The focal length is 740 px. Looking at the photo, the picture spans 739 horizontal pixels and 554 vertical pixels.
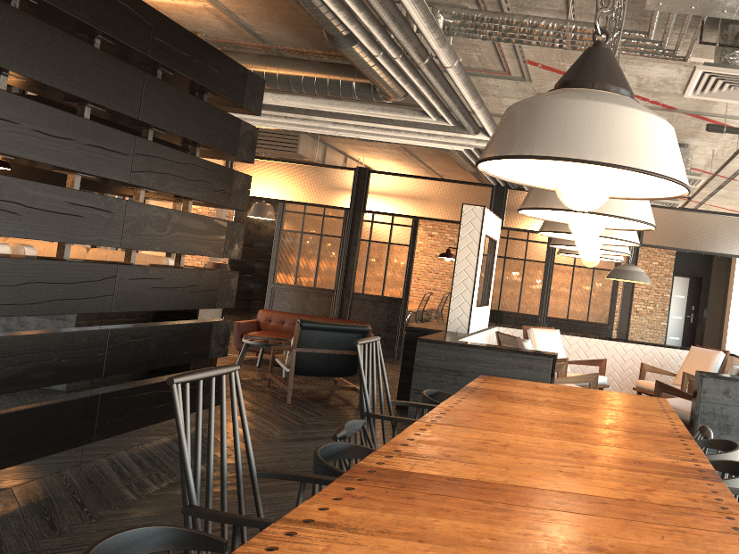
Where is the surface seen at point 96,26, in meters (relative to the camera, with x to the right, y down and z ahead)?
(-1.40, -1.35, 4.53)

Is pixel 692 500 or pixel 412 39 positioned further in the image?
pixel 412 39

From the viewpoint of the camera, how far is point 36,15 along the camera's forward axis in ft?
14.7

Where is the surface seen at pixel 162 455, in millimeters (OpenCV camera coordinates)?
(-1260, 1147, 5324)

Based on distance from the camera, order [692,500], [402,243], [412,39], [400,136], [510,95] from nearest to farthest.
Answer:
[692,500] → [412,39] → [510,95] → [400,136] → [402,243]

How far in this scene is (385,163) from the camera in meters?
12.8

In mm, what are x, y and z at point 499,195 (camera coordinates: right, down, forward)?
(1791, -1147, 10378)

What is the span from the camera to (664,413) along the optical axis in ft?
12.0

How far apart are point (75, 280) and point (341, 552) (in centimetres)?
347

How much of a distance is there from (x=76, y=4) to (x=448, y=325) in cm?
426

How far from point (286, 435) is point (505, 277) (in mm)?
6023

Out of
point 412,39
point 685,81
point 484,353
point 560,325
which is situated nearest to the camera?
point 412,39

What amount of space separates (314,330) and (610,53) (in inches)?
256

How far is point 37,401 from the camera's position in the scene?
460 cm

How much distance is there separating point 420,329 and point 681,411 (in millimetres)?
2685

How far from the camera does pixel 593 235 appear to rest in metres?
1.80

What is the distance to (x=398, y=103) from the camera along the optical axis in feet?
26.0

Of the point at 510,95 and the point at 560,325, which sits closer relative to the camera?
the point at 510,95

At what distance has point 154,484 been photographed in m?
4.68

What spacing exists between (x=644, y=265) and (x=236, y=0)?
10803mm

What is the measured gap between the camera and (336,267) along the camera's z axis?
1213cm

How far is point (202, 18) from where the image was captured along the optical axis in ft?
20.5

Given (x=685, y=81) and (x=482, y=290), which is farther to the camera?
(x=482, y=290)
